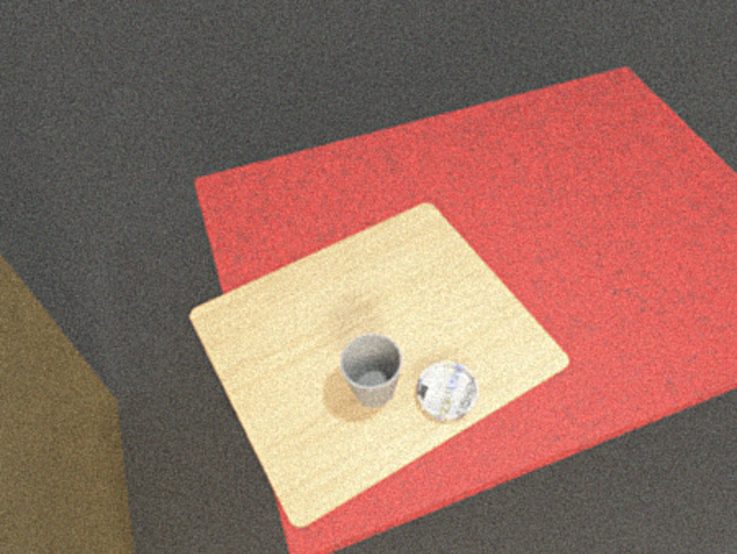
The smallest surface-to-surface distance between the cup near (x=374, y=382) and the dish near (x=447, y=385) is 2.7 cm.
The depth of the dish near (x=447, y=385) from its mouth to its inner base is 1.3 cm.
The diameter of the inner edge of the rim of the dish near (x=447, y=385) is 7.7 cm.
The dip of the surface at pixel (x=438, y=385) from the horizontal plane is 0 degrees.
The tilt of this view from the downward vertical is 38 degrees.
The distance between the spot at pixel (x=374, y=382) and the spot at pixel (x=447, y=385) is 10.1 cm.
